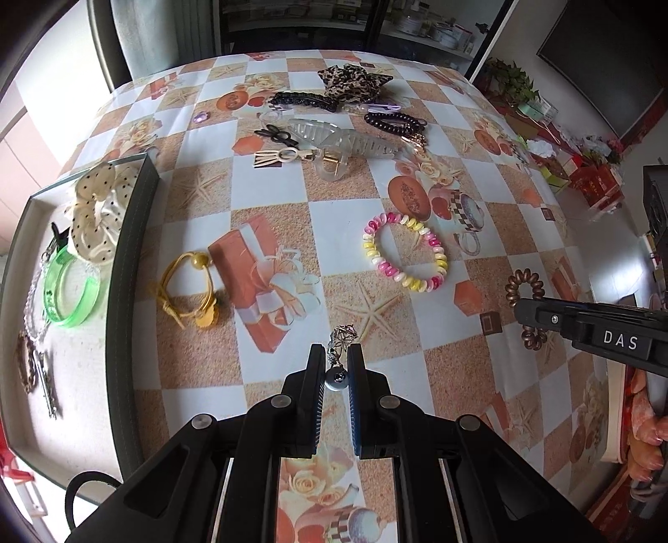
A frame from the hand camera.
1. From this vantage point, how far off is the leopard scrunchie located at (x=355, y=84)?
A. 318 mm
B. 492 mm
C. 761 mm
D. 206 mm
D.
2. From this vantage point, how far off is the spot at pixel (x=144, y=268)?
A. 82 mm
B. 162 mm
B.
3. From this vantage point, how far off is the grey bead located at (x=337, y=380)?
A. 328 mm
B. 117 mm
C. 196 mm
B.
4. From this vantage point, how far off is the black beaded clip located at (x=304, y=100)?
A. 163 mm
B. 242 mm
B.
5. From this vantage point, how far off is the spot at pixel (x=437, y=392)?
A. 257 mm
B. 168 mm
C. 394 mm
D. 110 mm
B.
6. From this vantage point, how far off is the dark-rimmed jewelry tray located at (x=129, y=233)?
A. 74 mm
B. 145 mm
B.
